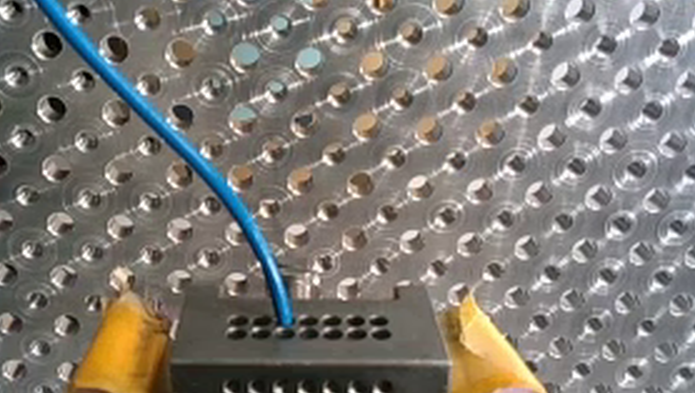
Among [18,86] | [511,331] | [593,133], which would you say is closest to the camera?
[18,86]

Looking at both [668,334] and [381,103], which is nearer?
[381,103]

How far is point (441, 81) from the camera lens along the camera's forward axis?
24.2 cm

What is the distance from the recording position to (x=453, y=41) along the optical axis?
238 millimetres

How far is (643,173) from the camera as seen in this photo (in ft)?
0.859

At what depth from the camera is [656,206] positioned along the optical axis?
26.8 centimetres

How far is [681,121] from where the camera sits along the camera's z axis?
10.06 inches

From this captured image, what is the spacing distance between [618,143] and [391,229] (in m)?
0.079

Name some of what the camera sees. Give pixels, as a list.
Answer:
- blue cable (166, 123)
- connector (311, 336)

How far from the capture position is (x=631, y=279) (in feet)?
0.912

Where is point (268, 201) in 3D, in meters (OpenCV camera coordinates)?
(-0.027, 0.002, 0.253)

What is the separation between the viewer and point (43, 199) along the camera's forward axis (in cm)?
24.4

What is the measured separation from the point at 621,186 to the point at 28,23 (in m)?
0.198

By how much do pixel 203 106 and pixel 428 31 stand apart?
74mm

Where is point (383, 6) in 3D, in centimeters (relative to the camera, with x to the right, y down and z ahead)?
(1.1, -5.7, 23.2)

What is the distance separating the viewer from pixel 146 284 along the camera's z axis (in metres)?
0.260

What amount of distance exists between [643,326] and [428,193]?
0.330ft
